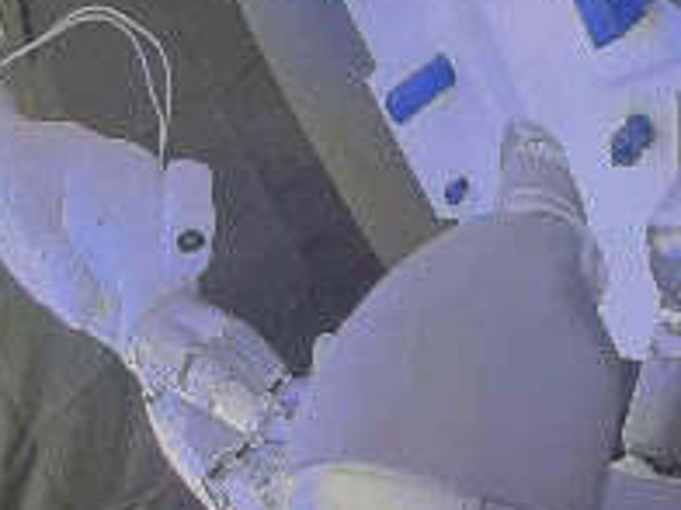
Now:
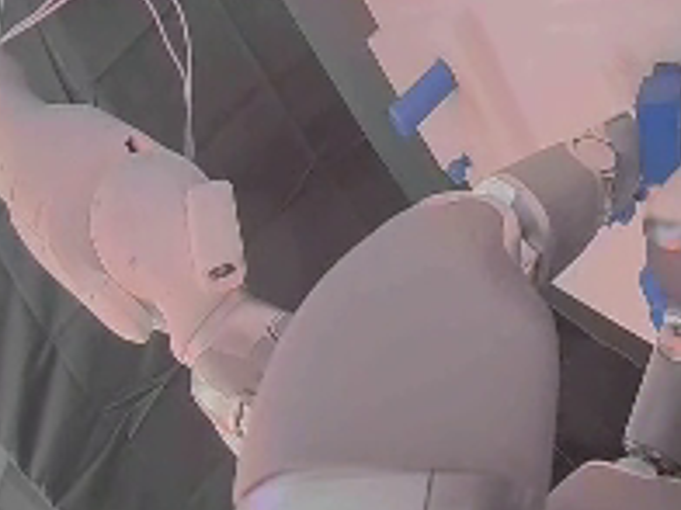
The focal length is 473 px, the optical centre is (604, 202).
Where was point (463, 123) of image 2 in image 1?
[461, 121]
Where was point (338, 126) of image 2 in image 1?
[337, 247]
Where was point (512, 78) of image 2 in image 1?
[509, 52]
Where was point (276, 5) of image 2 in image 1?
[277, 121]
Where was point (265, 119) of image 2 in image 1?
[264, 234]
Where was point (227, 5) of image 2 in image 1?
[230, 116]
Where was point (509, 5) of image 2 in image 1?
out of view
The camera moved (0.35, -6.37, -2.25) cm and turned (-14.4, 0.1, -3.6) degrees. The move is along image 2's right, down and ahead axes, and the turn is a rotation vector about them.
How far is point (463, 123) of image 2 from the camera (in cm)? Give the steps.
Same point in image 1: (461, 121)
Lens distortion: too large to triangulate
Depth ≈ 26.5 cm
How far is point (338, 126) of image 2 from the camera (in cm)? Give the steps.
Same point in image 1: (337, 247)
Lens distortion: too large to triangulate
Depth ≈ 101.5 cm
